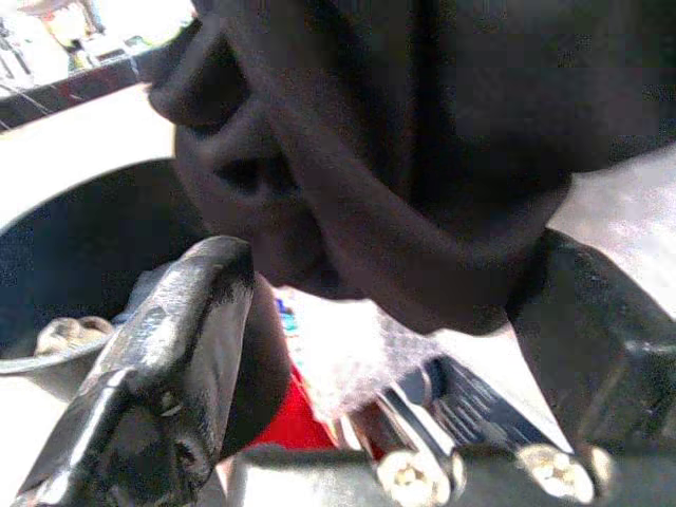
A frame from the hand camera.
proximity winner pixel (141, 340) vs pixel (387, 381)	pixel (141, 340)
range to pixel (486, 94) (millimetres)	76
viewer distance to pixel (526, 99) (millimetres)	74
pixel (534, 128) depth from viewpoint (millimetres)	76
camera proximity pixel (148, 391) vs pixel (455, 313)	pixel (148, 391)
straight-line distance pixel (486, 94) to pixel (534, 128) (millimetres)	11
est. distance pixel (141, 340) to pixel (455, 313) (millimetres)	60
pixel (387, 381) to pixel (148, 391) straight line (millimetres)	211
